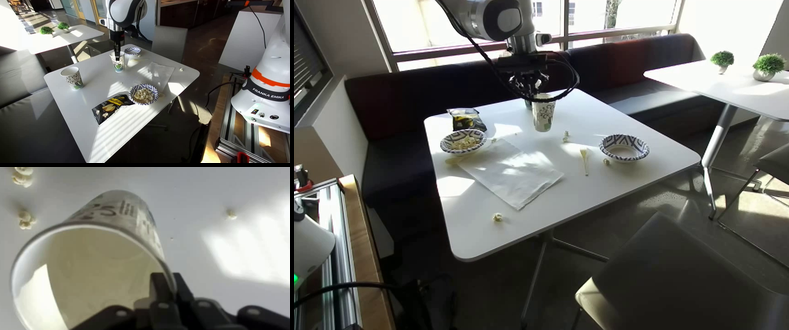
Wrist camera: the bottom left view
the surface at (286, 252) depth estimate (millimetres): 303
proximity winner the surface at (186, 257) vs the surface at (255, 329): surface at (255, 329)
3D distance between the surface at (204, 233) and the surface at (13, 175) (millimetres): 181
